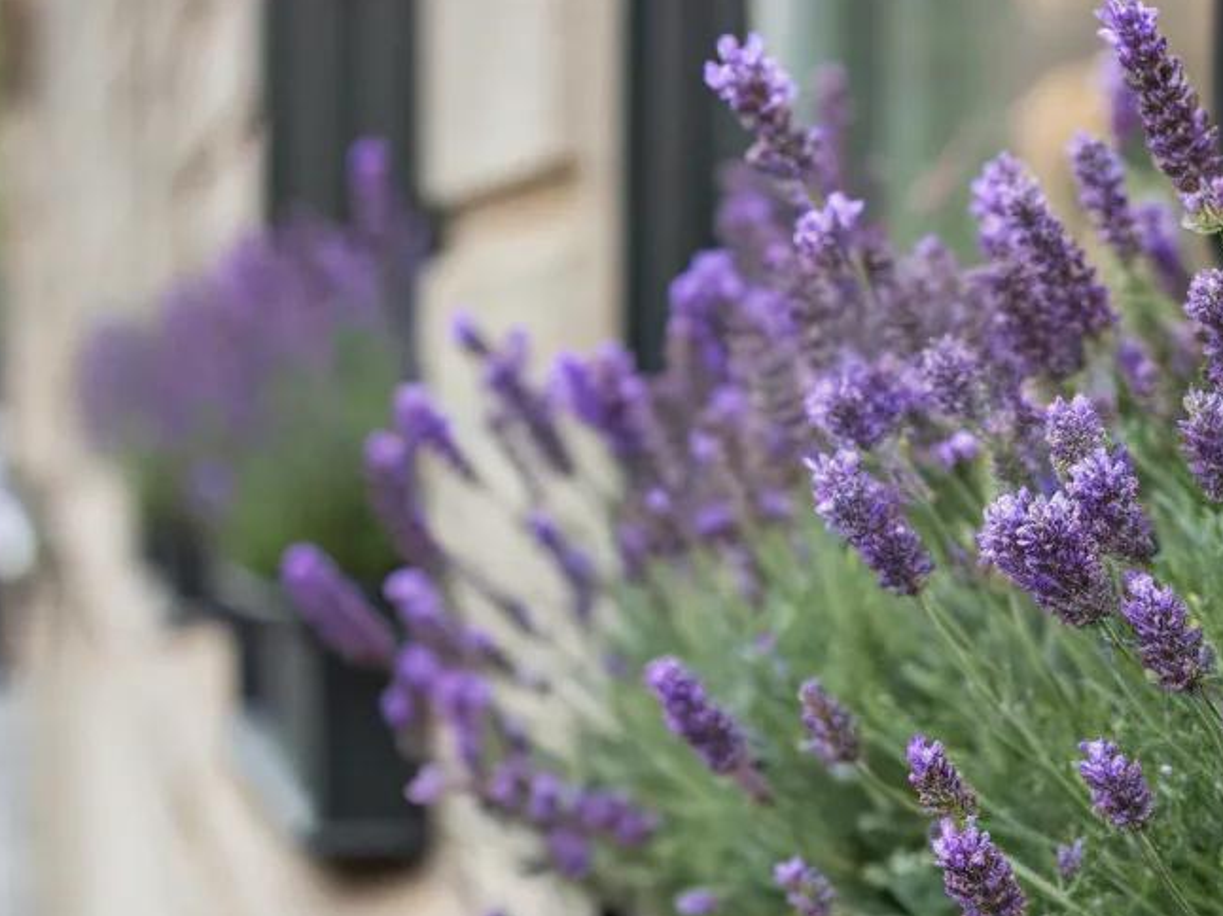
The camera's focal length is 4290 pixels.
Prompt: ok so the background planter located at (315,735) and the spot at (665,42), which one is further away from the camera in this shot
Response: The background planter located at (315,735), I'd say.

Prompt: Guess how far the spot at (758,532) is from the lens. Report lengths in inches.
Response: Approximately 65.5 in.

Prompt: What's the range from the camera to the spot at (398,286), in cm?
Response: Maybe 322.9 cm.

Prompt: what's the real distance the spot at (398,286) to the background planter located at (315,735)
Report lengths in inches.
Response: Estimated: 13.6 in.

